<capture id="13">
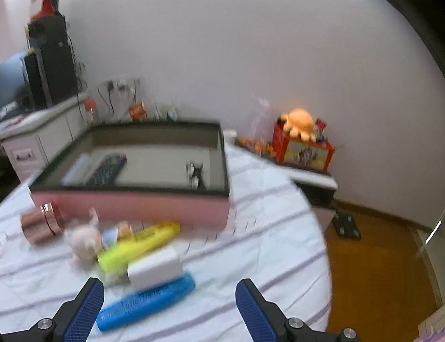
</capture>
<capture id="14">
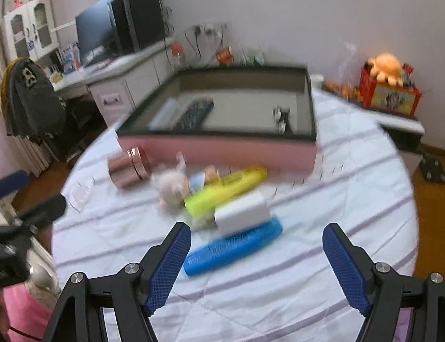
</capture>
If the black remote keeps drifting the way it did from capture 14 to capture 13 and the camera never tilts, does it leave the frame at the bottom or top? bottom
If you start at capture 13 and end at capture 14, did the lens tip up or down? down
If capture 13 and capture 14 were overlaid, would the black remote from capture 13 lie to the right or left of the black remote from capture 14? left
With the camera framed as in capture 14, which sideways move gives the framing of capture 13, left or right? right
